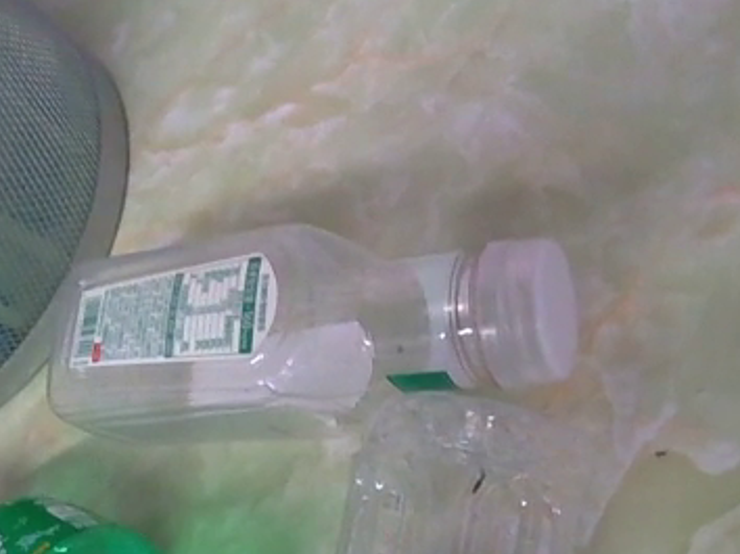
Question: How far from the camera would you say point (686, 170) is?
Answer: 24.6 centimeters

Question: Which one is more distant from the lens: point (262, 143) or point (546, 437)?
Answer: point (262, 143)

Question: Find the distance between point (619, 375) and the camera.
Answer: 23.3 centimeters

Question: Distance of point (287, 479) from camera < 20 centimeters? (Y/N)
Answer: N

